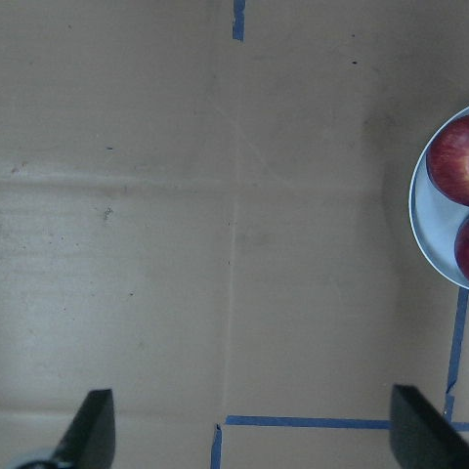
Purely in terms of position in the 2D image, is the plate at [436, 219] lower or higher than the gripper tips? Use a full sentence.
The plate at [436, 219] is higher in the 2D image.

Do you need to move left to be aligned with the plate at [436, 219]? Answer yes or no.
no

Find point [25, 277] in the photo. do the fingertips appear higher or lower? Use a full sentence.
In the photo, the fingertips appear lower than point [25, 277].

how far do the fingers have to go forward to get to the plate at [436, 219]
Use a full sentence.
The approach depth from the fingertips to the plate at [436, 219] is about 10.9 in.

